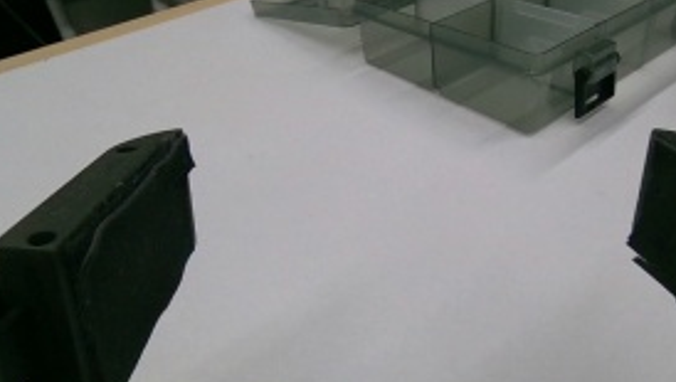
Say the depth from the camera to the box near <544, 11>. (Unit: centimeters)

25.5 cm

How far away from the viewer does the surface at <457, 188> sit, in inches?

8.6 in

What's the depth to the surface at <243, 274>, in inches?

7.8 in

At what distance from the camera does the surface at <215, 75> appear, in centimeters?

33.8 cm

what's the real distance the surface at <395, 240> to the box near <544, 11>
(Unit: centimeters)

14.6 cm

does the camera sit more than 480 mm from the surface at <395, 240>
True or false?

false

